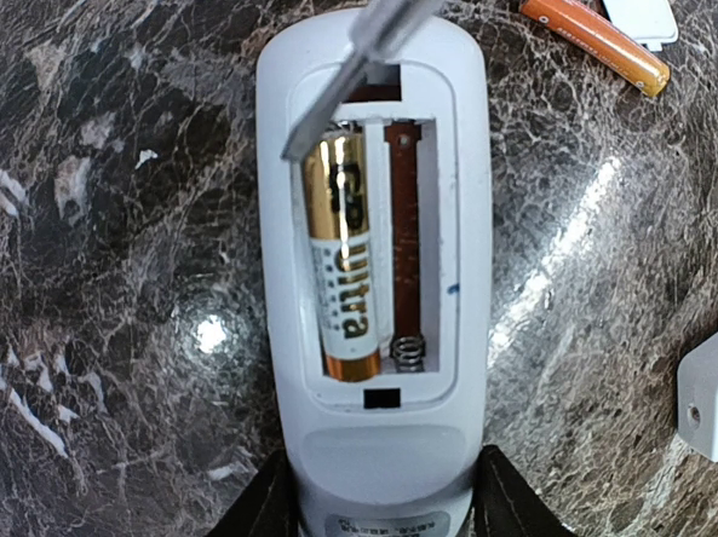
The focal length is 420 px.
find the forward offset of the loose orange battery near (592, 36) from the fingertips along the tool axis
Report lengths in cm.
3.3 centimetres ahead.
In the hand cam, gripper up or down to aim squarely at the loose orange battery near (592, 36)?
Should be up.
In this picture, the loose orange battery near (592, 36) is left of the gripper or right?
Right, judging by the image.
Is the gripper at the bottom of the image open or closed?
Closed around an object.
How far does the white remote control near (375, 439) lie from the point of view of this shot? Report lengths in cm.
Depth: 7.5 centimetres.
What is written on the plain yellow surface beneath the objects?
The surface is not plain yellow; it is dark with a pale, marble-like pattern, and no writing is visible on it.
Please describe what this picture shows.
A white remote control with its battery compartment open and one battery inside lies above a dark, marbled surface, with dark gripper fingers at its lower end, a metallic tool tip over its top, and an orange battery and white objects nearby.
